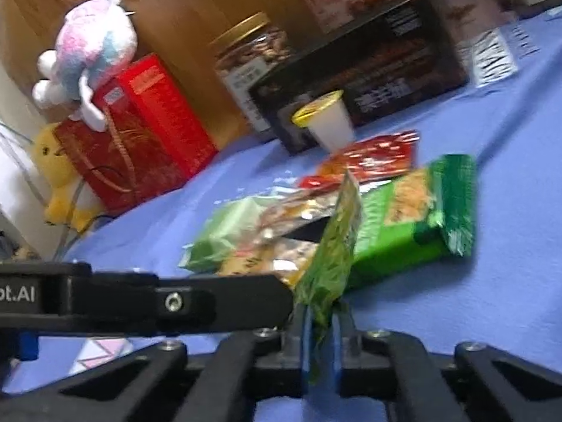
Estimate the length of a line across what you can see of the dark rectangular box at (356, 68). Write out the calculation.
True size: about 8.8 cm
Opposite edges: (339, 29), (378, 118)
Size in pixels = sqrt((378 - 339)^2 + (118 - 29)^2) = 97 px
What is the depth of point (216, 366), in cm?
7.9
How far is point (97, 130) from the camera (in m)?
0.559
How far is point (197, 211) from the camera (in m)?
0.451
